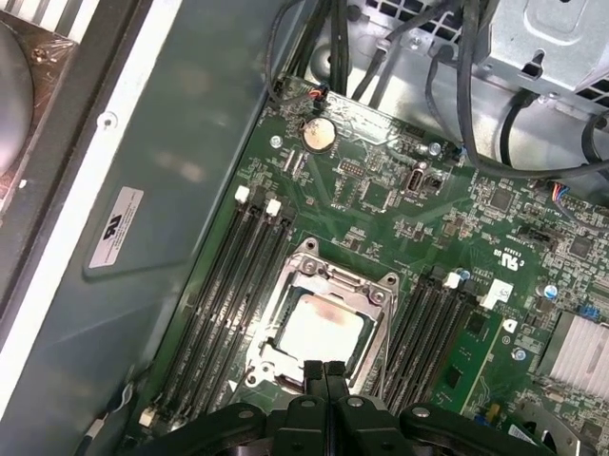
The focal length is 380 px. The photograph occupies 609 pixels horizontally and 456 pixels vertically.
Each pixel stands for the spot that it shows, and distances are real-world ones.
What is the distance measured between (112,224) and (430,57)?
228 millimetres

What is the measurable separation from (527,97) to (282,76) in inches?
6.23

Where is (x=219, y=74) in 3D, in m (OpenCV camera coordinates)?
(-0.035, -0.066, 0.158)

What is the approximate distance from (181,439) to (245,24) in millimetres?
158

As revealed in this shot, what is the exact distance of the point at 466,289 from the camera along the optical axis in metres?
0.219

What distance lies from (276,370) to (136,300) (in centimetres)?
10.0

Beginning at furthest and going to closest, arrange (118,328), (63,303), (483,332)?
(483,332) → (118,328) → (63,303)

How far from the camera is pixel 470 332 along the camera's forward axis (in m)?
0.222

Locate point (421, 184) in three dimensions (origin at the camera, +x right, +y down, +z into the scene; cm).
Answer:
(7.5, -3.0, 23.7)

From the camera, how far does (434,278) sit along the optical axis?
22.4 cm

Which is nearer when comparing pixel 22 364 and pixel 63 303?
pixel 22 364

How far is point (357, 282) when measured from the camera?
0.233 metres

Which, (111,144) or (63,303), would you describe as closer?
(111,144)

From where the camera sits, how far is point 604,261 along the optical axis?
23.7 centimetres

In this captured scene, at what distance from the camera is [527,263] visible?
0.779 feet

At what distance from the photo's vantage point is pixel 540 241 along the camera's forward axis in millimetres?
236

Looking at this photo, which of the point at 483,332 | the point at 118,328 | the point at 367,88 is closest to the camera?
the point at 118,328

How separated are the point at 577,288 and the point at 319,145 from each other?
0.611 feet

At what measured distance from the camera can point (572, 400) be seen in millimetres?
235

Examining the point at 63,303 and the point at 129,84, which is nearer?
the point at 129,84

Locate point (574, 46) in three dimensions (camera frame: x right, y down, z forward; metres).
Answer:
(0.114, -0.078, 0.157)

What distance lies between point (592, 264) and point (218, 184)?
24.0 centimetres

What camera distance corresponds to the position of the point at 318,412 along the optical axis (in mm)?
105
